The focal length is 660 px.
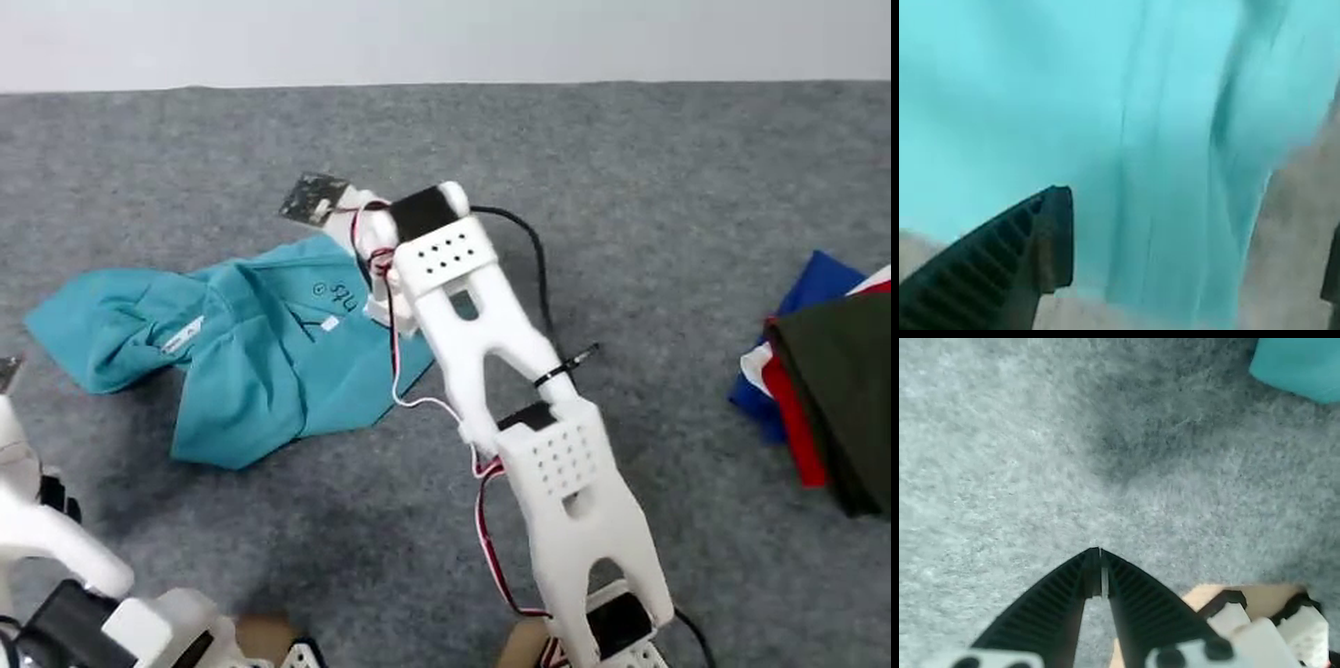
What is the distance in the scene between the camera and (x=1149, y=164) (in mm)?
154

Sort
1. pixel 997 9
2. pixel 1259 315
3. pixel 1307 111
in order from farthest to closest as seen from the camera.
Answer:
1. pixel 1259 315
2. pixel 1307 111
3. pixel 997 9

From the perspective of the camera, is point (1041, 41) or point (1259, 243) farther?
point (1259, 243)

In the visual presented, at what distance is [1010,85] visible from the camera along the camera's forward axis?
0.145 metres

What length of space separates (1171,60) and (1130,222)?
4.3 centimetres

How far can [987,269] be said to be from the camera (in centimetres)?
10.8

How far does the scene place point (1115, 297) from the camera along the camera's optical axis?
17.4cm

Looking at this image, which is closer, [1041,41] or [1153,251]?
[1041,41]

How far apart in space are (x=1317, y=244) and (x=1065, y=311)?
0.070 meters

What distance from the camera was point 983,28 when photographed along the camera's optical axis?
0.457 feet

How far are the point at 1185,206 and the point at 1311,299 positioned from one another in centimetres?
5.4

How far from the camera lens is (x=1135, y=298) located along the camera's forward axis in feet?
0.569

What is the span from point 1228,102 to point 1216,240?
0.115ft

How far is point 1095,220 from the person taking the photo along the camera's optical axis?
16.1cm

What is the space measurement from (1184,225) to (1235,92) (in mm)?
34

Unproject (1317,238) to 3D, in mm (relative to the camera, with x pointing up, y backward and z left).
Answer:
(-20, -180, -53)

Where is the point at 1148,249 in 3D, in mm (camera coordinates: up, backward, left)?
(-20, -164, -7)

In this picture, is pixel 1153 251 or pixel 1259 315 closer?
pixel 1153 251

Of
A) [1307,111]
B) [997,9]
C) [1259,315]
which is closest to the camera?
[997,9]

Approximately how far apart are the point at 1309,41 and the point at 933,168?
9.2 centimetres

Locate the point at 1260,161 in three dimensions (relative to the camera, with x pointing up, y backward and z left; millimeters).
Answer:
(1, -165, -35)

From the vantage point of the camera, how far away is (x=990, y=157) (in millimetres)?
149

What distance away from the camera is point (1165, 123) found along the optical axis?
0.491 ft
